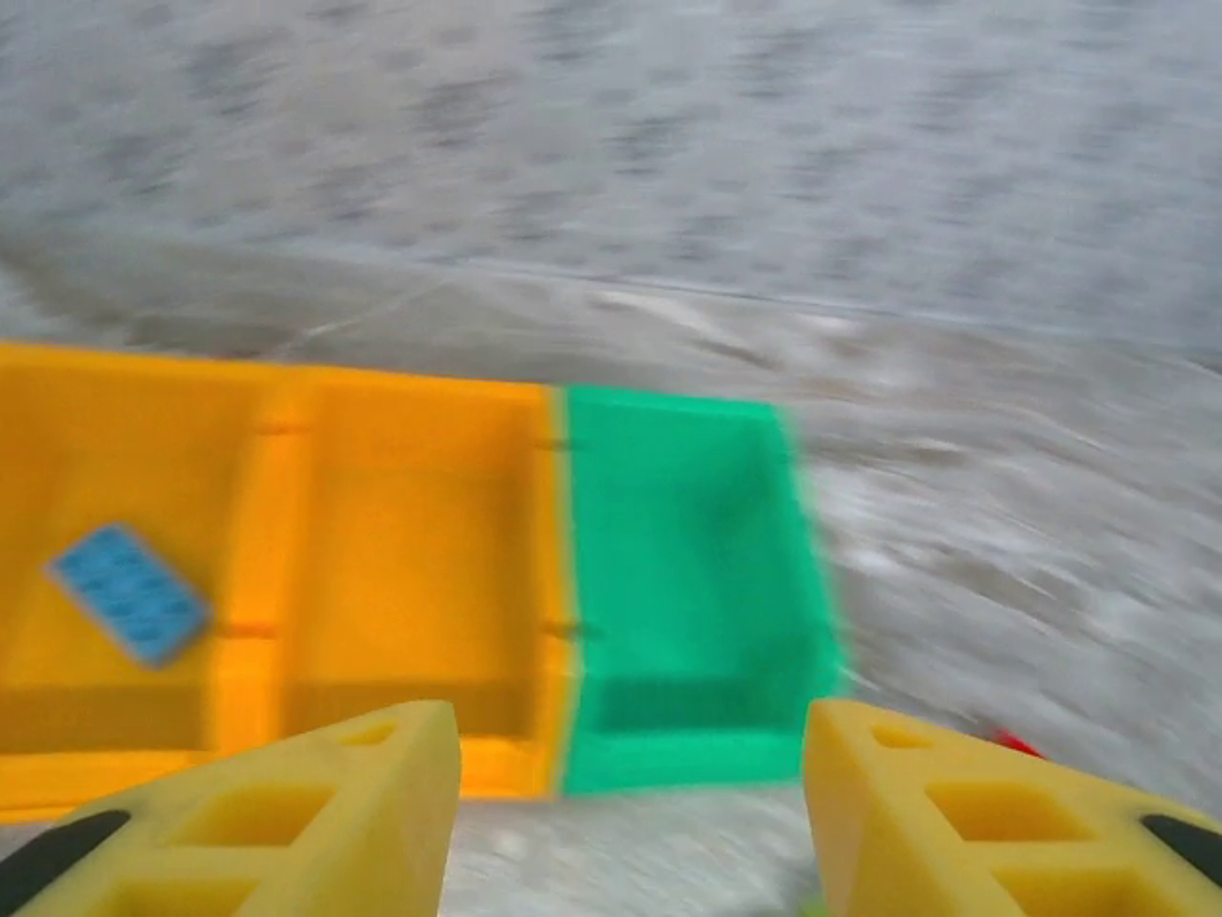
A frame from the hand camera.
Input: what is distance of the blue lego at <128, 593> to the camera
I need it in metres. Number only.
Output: 0.321
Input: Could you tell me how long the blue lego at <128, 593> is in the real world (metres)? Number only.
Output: 0.068
